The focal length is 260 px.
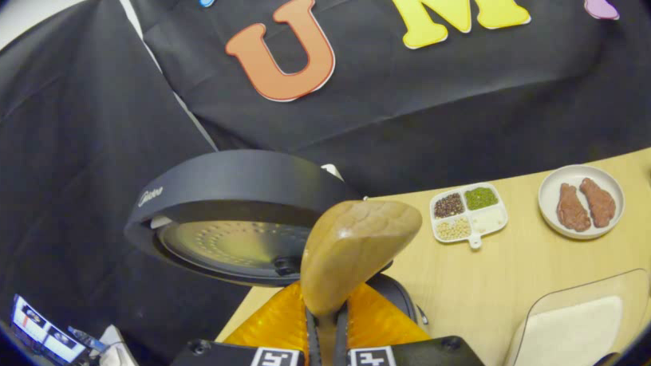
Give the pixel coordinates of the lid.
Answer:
(231,211)

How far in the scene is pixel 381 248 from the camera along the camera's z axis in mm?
80

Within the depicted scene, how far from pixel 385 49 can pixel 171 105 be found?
68.4 centimetres

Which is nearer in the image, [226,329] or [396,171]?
[226,329]

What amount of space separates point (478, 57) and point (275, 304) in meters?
0.673

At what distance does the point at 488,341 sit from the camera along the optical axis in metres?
0.245

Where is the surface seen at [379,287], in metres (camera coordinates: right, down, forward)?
(0.054, 0.119, 0.234)

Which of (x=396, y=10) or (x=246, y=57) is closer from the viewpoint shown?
(x=396, y=10)

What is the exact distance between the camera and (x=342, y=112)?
25.50 inches

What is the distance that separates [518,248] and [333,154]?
0.539 m

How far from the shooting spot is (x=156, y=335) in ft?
2.327

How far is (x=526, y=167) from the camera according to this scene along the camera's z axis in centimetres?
57.2

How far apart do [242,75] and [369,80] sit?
1.158 feet

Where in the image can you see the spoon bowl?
(360,244)

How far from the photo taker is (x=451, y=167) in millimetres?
653

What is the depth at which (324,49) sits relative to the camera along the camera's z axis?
0.567 meters

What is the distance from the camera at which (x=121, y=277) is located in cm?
70.1

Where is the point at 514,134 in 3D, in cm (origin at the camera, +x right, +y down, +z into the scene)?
(50.7, -14.4, 53.6)
